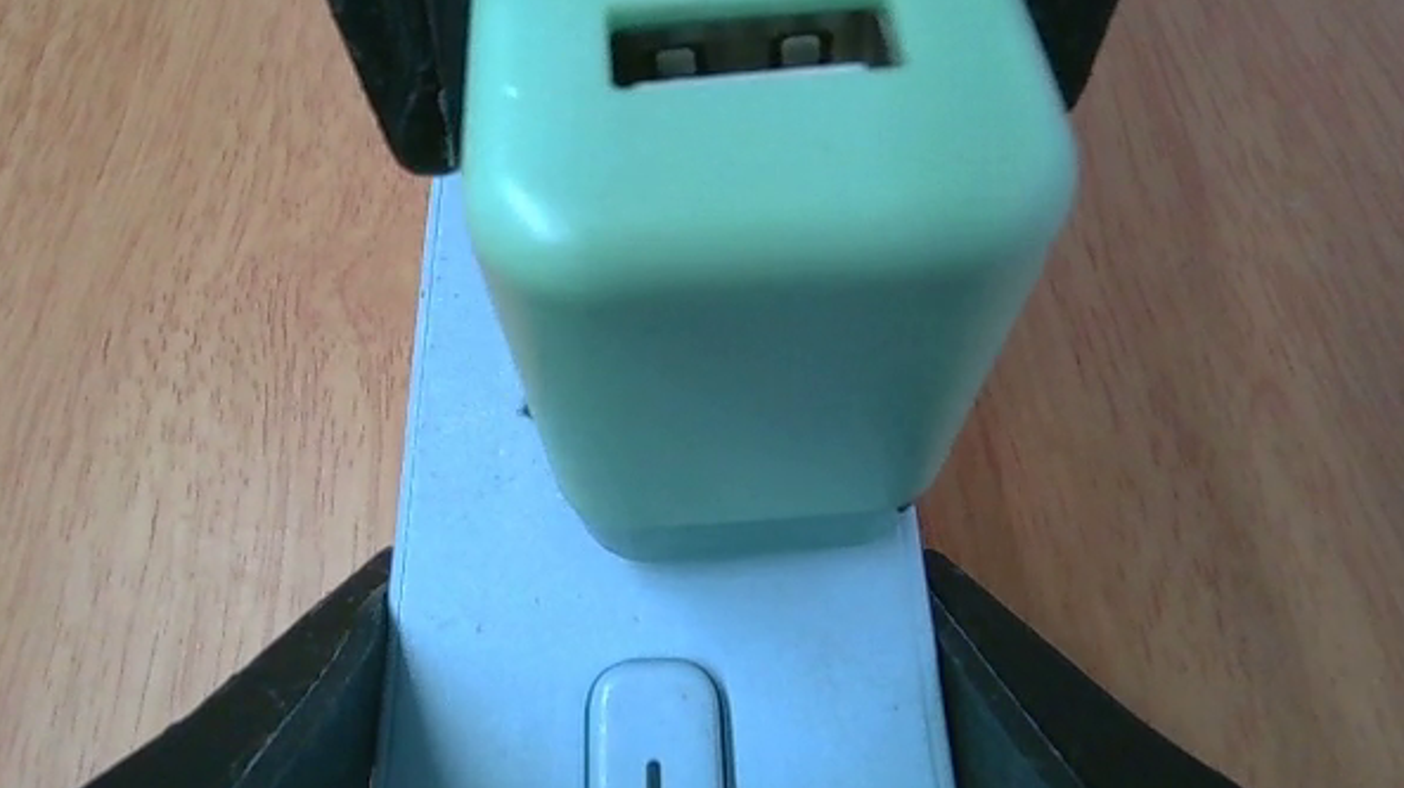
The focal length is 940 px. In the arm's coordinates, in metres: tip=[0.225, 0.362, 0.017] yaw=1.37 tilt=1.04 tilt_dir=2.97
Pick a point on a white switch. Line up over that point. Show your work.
White switch: pixel (657, 774)
Where the gripper would land: (659, 602)
Error right in the image ≈ 0.002 m
Error up in the image ≈ -0.018 m
Image right, in the arm's axes = (cos(yaw), sin(yaw)) = (cos(1.37), sin(1.37)) = (0.199, 0.980)
Image up, in the arm's axes = (-sin(yaw), cos(yaw)) = (-0.980, 0.199)
Move = error right × image right + error up × image up = 0.002 × (0.199, 0.980) + (-0.018) × (-0.980, 0.199) = (0.018, -0.002) m
New position = tip + move = (0.225, 0.362) + (0.018, -0.002) = (0.243, 0.360) m
Length of the move = √(0.018² + (-0.002)²) = 0.018 m
Lined up before the move (within 0.02 m)? 0.018 < 0.02, so yes
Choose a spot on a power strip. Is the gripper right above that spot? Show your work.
Power strip: pixel (583, 694)
Where the gripper would land: (659, 602)
Error right in the image ≈ -0.004 m
Error up in the image ≈ -0.013 m
Image right, in the arm's axes = (cos(yaw), sin(yaw)) = (cos(1.37), sin(1.37)) = (0.199, 0.980)
Image up, in the arm's axes = (-sin(yaw), cos(yaw)) = (-0.980, 0.199)
Move = error right × image right + error up × image up = -0.004 × (0.199, 0.980) + (-0.013) × (-0.980, 0.199) = (0.012, -0.007) m
New position = tip + move = (0.225, 0.362) + (0.012, -0.007) = (0.237, 0.355) m
Length of the move = √(0.012² + (-0.007)²) = 0.014 m
Lined up (within 0.02 m)? 0.014 < 0.02, so yes
